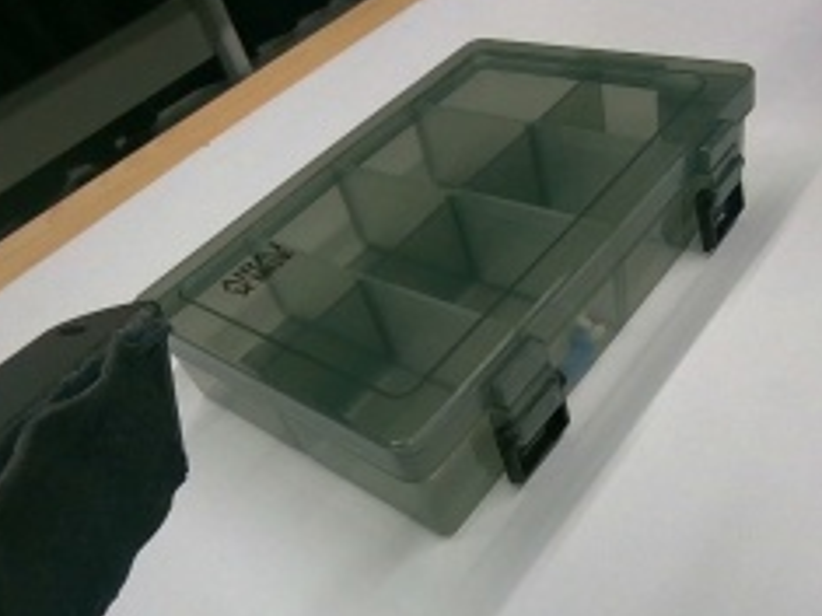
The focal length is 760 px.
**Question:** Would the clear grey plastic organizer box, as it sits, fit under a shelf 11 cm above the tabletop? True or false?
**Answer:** True

